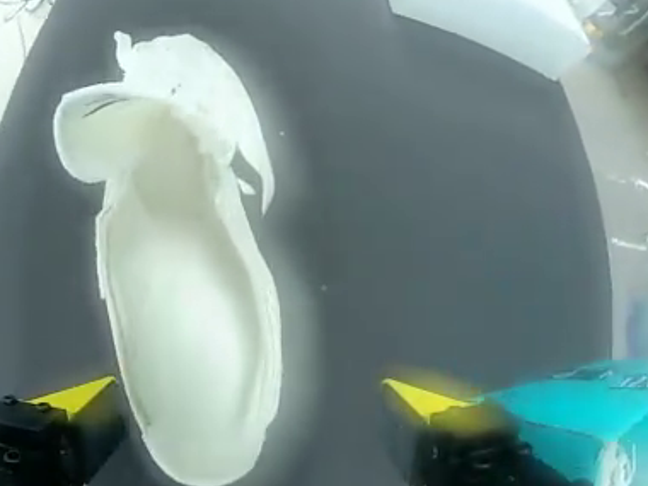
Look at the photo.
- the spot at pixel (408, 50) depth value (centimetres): 34.4
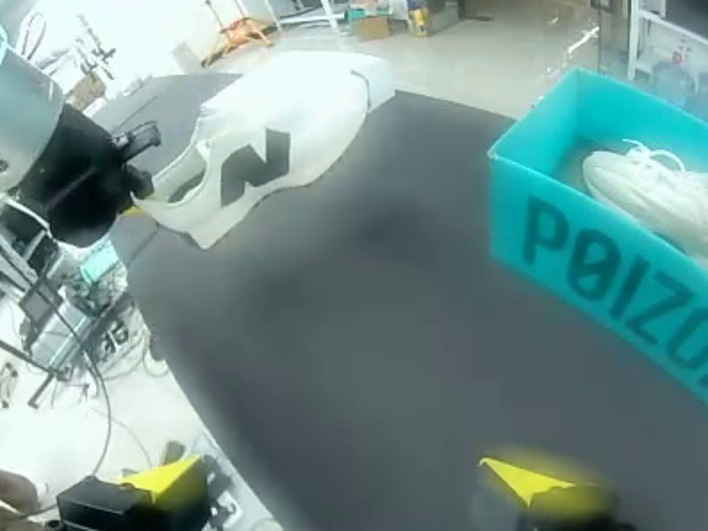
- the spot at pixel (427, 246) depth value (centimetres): 49.4
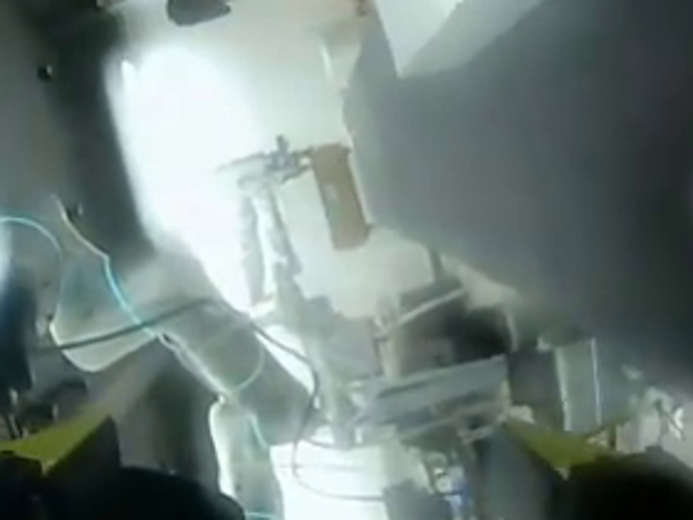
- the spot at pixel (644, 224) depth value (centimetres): 41.9
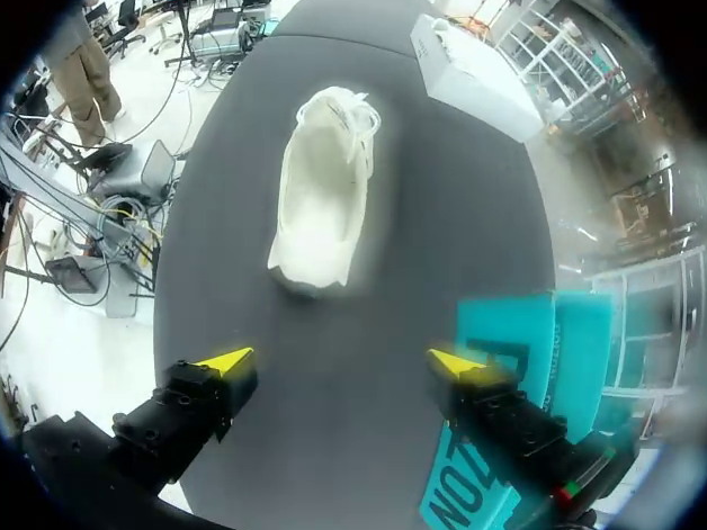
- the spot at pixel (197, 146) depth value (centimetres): 26.5
